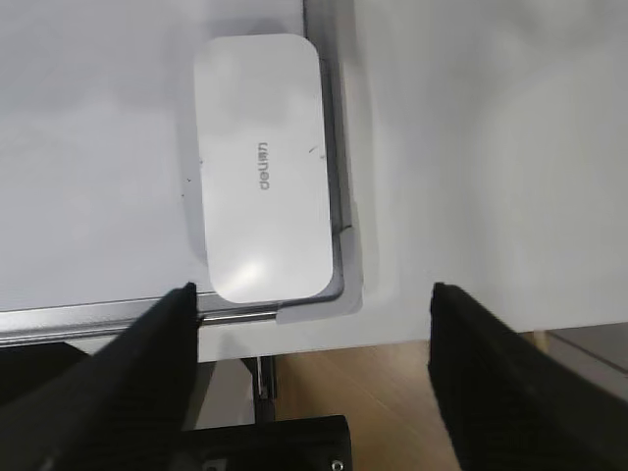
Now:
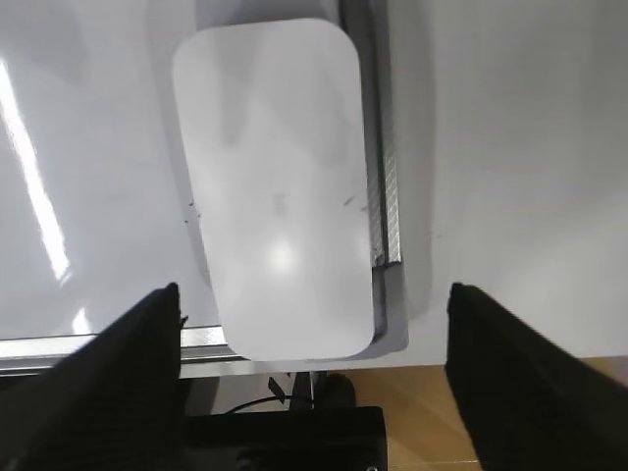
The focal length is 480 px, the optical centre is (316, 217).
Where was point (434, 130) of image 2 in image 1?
[372, 132]
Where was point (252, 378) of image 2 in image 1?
[221, 374]
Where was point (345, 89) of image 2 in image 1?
[309, 75]
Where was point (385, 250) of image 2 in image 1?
[340, 214]
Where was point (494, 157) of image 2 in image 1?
[416, 153]
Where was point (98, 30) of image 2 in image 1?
[137, 50]
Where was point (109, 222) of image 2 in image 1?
[118, 195]
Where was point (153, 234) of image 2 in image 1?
[153, 206]
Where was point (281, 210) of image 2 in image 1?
[262, 156]
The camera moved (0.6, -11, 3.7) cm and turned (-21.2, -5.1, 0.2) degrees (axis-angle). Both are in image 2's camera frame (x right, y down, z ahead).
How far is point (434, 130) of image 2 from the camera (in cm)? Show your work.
Same point in image 1: (372, 132)
Lens distortion: small
Corrected for the turn = (372, 132) rotated by (21.2, 5.1, -0.2) degrees = (428, -78)
Shift in y = -78 - 130 = -208 px
Pixels from centre = -78 - 217 = -295 px
Depth = (focal length * move down - pixels from centre * move ahead) / shift = (480 * (-11) - (-295) * 3.7) / (-208) = (-5280 - (-1091.5)) / (-208) = -4188.5 / (-208) = 20.1 cm
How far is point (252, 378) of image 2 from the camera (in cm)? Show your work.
Same point in image 1: (221, 374)
Lens distortion: small
Corrected for the turn = (221, 374) rotated by (21.2, 5.1, -0.2) degrees = (269, 190)
Shift in y = 190 - 378 = -188 px
Pixels from centre = 190 - 217 = -27 px
Depth = (focal length * move down - pixels from centre * move ahead) / shift = (480 * (-11) - (-27) * 3.7) / (-188) = (-5280 - (-99.9)) / (-188) = -5180.1 / (-188) = 27.6 cm
